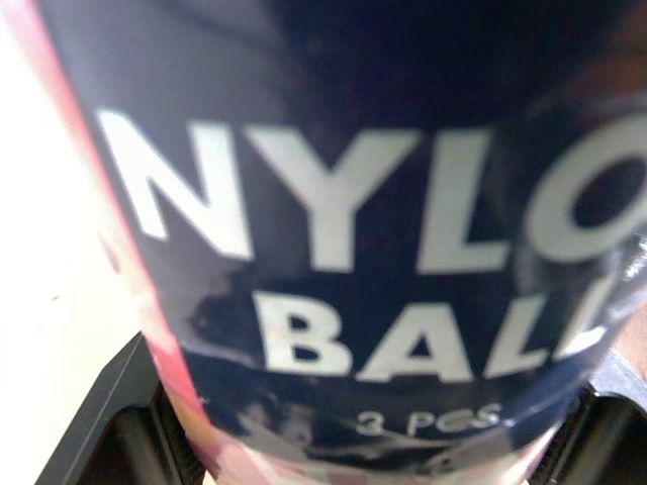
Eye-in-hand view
- more distant of the point at (141, 176) / the point at (132, 348): The point at (132, 348).
- distance from camera to the point at (489, 97): 3.1 cm.
- closest to lens, the point at (510, 104) or the point at (544, 465): The point at (510, 104).
- lens-to-point at (239, 203) distance: 3.7 cm.
- camera-to-point at (126, 362) distance: 6.7 cm.
- the point at (141, 176) / the point at (544, 465) distance: 7.6 cm.
- Euclidean distance the point at (239, 203) to the point at (489, 97): 2.3 cm.
